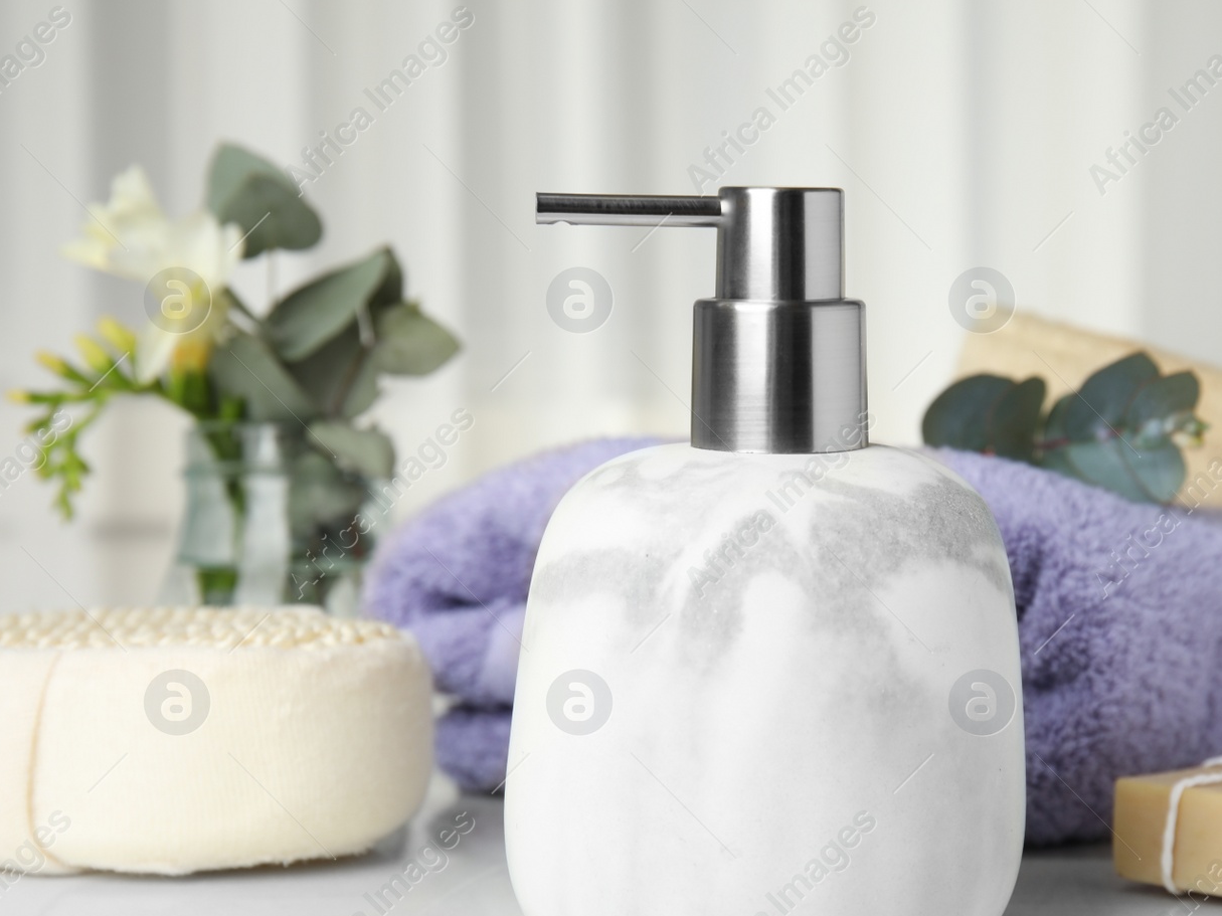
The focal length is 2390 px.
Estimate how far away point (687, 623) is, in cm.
43.6
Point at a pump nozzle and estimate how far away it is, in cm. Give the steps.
Pixel: (761, 315)
Edge pixels: (674, 196), (848, 447)
Span in the image = sqrt((848 - 674)^2 + (447 - 196)^2) = 305 px
True span: about 5.8 cm
Depth = focal length * true span / span in the image = 2390 * 5.8 / 305 = 45.4 cm
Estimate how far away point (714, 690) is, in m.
0.435
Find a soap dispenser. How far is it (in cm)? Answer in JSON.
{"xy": [764, 665], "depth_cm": 43.4}
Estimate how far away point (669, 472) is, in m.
0.452
